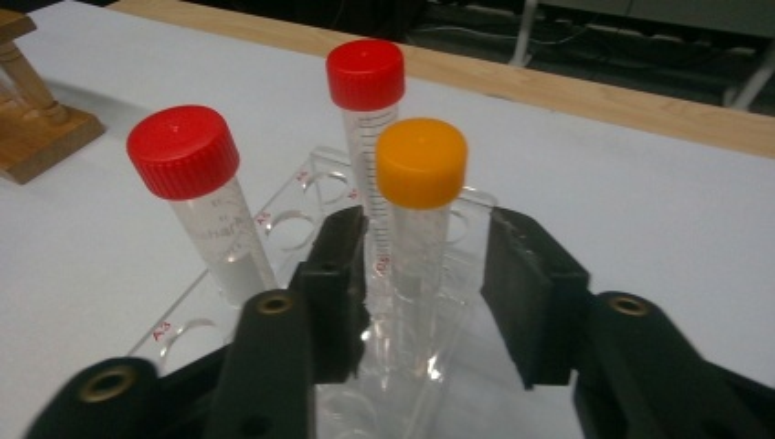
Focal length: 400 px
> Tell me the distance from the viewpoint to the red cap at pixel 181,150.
0.079 m
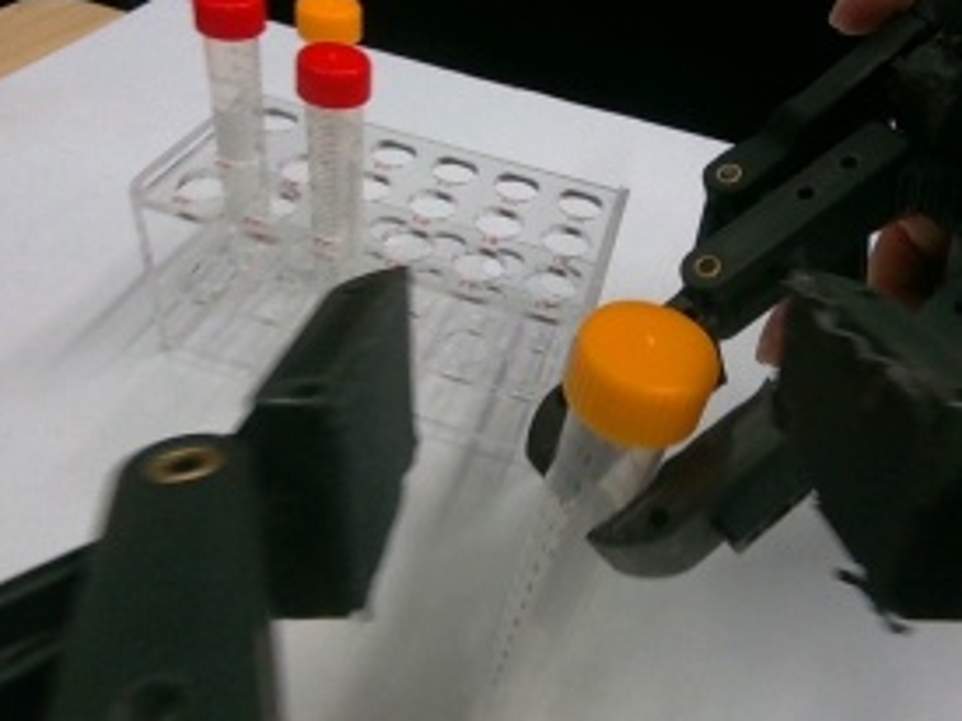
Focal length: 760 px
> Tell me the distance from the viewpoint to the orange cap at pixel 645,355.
0.105 m
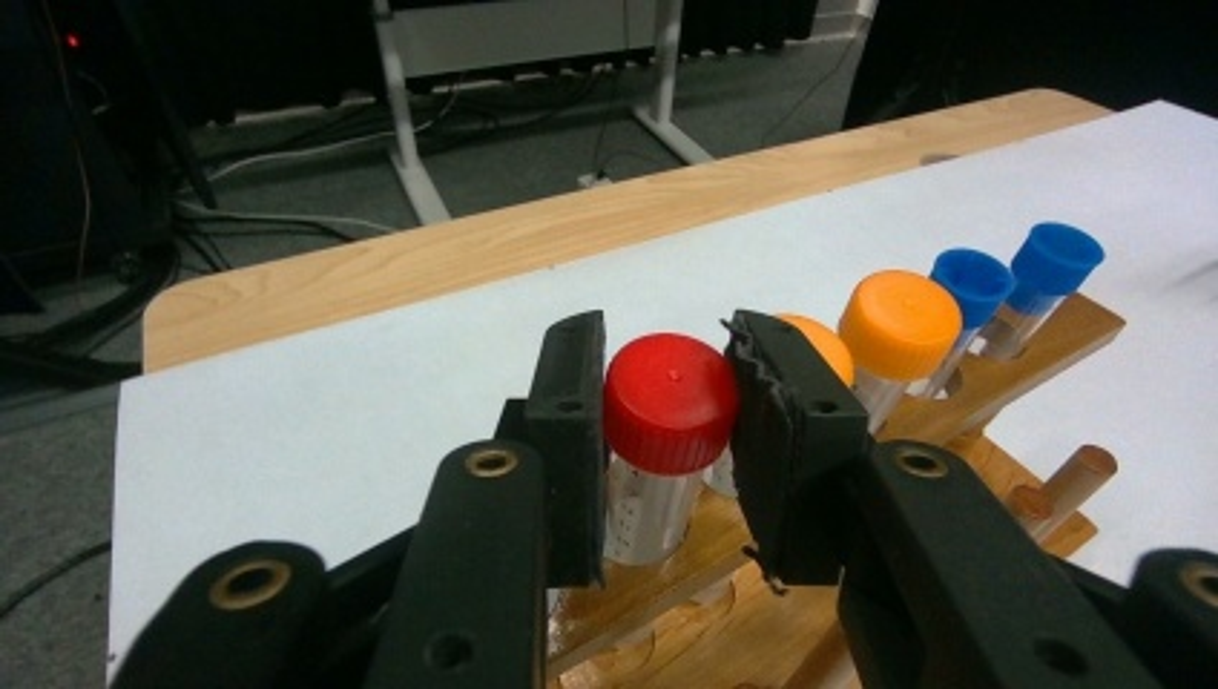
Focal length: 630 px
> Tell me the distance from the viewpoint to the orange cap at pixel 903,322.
0.117 m
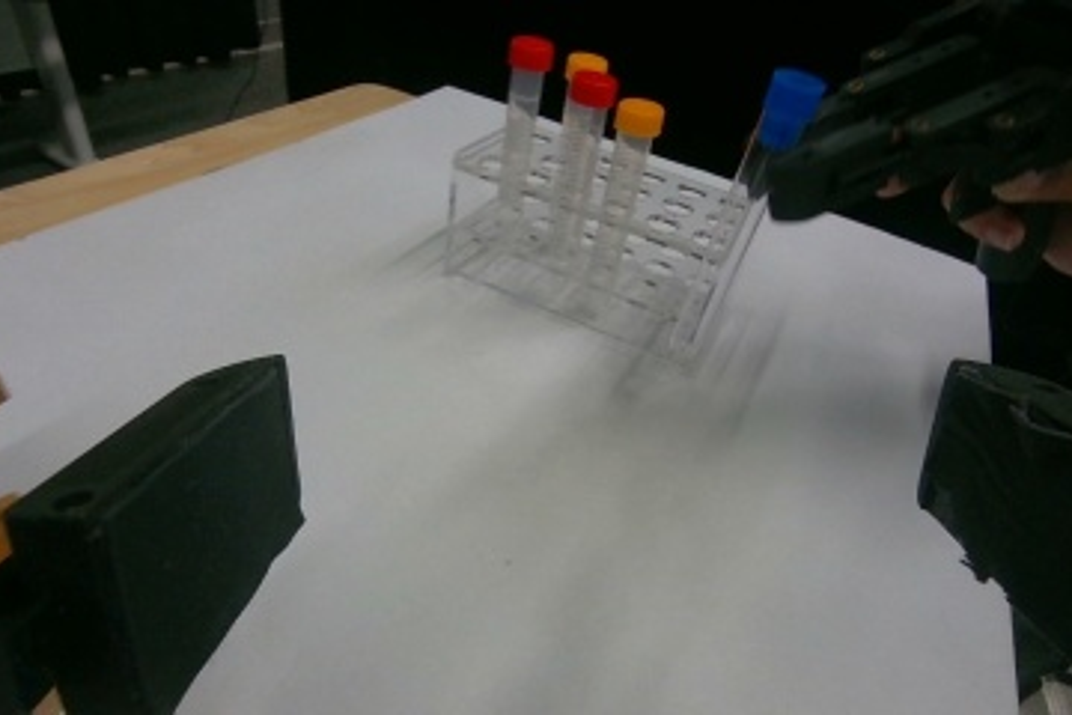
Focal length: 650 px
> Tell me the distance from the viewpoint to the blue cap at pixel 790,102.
0.197 m
